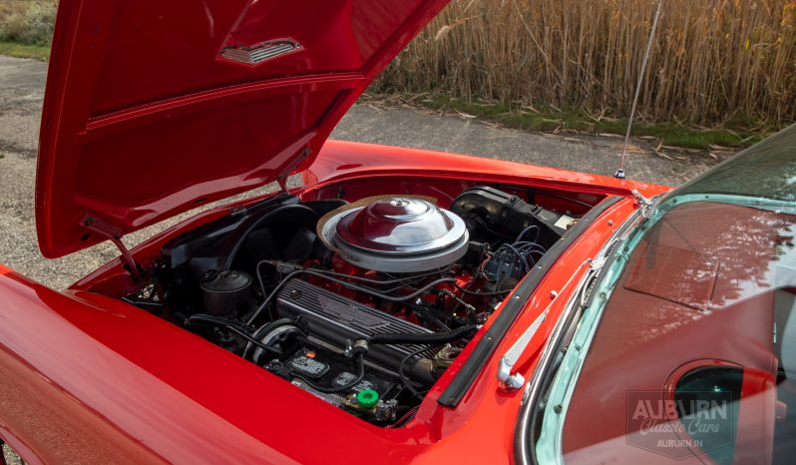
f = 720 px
I need to know which is nearer the camera, the windshield wiper arm at 529,333 or the engine bay. Tell me briefly.
=> The windshield wiper arm, it seems.
What's the distance to the air cleaner lid at 396,233 from the camera position? Tell me briefly.
=> Roughly 1.87m.
Please report the distance between the lens and the rubber weatherstrip at 517,307. Tell me briefly.
=> About 1.57m from the camera.
real length of the air cleaner lid at 396,233? Tell me briefly.
=> Best guess, 0.40m.
Before I do anything, I need to know how wide the windshield wiper arm at 529,333 is. Tell me briefly.
=> Best guess: 0.02m.
